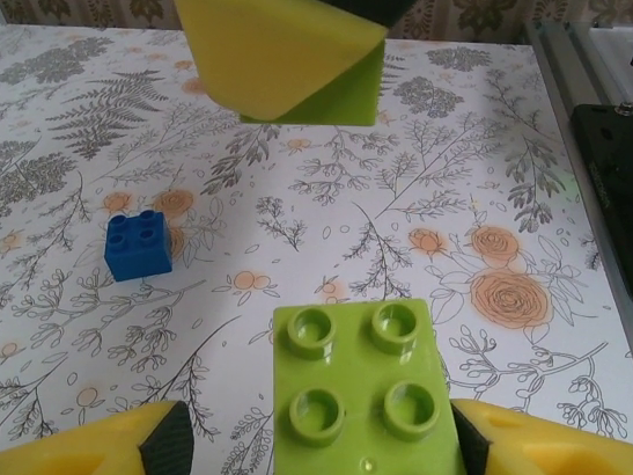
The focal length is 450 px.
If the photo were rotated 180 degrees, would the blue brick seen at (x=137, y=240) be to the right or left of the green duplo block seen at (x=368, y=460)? right
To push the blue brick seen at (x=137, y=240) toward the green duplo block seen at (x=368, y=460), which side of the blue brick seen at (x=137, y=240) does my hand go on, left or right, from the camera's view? left
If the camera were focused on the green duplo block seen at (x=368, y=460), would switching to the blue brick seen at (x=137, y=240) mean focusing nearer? no
